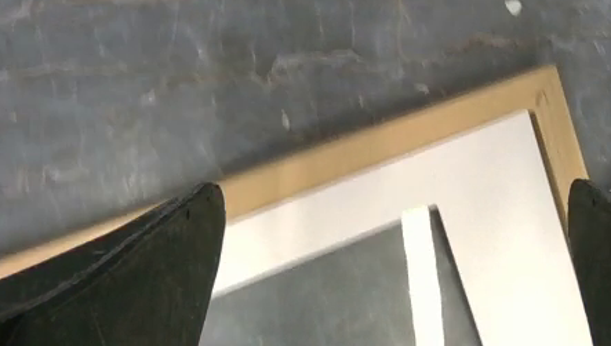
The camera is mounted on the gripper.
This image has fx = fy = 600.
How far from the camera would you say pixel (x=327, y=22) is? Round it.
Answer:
0.24 m.
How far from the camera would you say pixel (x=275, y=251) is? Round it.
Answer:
0.25 m.
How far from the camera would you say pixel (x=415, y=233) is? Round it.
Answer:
0.26 m.
